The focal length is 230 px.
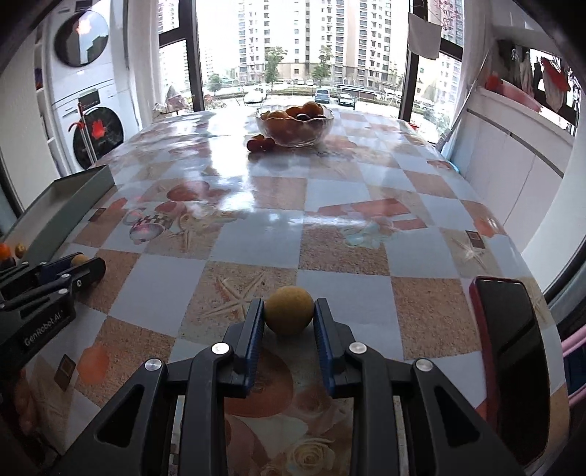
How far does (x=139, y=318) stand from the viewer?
122 millimetres

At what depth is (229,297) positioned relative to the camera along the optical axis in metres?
0.137

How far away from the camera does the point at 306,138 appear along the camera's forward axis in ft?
0.987

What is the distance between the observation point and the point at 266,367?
0.349 feet

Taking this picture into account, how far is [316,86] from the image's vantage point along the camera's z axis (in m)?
2.366

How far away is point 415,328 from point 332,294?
5.9 cm

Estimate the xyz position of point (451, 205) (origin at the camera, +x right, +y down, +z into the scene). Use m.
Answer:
(0.196, -0.054, 0.213)

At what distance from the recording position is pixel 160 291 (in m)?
0.139

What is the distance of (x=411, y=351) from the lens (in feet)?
0.354

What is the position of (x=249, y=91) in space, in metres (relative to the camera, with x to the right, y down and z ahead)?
(-0.489, -2.052, 2.351)

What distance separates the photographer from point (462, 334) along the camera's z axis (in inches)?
4.34

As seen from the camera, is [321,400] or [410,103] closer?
[321,400]

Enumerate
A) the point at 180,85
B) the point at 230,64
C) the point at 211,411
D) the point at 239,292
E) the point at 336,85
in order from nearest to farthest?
the point at 211,411 < the point at 239,292 < the point at 180,85 < the point at 230,64 < the point at 336,85

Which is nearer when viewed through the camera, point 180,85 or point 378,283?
point 378,283

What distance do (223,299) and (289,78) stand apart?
3.148 m

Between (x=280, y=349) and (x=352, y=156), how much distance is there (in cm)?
27.6

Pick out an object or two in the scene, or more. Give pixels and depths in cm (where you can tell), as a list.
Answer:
- round yellow fruit (289,309): 10.6 cm
- red-cased phone (509,348)
- tablecloth (330,205): 20.4 cm
- bowl (295,126): 28.4 cm

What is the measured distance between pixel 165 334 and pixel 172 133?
0.486 metres
